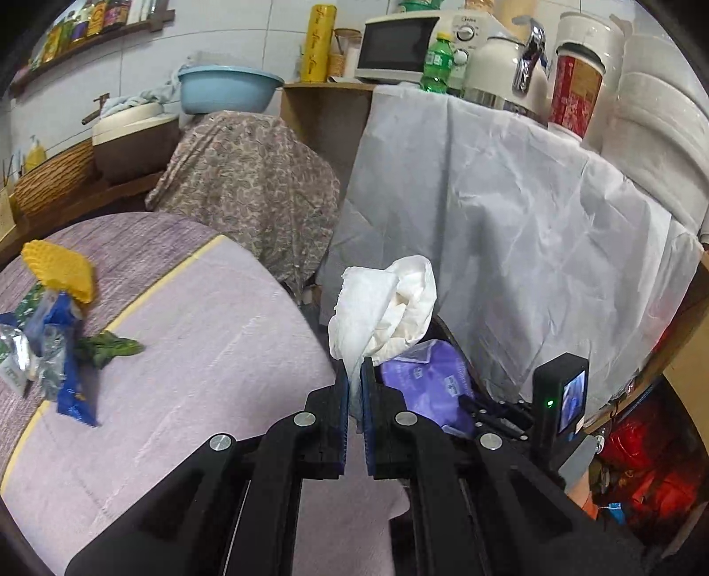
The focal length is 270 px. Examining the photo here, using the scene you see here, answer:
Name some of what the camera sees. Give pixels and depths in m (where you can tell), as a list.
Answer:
- tablecloth (186,354): 0.173 m
- white tissue (383,310): 0.126 m
- kettle (505,73)
- blue basin (228,89): 0.528 m
- bottle shelf (84,31)
- microwave (401,46)

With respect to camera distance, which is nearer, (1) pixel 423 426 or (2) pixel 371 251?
(1) pixel 423 426

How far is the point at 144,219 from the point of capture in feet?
1.001

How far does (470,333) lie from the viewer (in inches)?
18.47

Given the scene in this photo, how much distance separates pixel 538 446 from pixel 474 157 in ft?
1.416

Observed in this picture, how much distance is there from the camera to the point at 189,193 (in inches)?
22.99

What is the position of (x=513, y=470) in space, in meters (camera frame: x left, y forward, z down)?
(-0.040, 0.049, 0.042)

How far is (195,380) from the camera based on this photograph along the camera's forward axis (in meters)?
0.159

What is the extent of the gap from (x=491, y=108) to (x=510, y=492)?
1.707ft

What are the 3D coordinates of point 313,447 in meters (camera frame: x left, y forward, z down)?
(0.011, 0.068, 0.042)

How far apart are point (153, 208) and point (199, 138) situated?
0.724ft

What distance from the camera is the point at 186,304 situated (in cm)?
20.8

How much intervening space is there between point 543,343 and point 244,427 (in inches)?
15.74

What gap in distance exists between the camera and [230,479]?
54 millimetres

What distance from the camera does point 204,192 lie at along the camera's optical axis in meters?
0.608

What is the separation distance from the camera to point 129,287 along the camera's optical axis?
8.27 inches

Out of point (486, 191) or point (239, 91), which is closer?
point (486, 191)

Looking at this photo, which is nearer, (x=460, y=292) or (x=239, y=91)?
(x=460, y=292)
